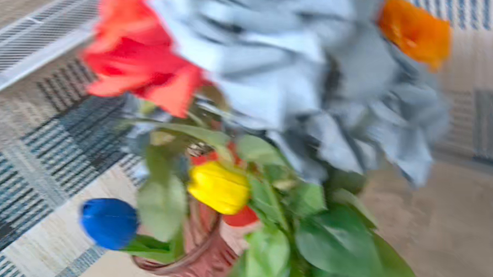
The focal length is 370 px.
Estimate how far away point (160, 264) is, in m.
0.340
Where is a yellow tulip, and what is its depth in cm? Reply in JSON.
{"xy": [218, 185], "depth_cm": 26.5}
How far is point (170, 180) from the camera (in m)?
0.288
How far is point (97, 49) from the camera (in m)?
0.157
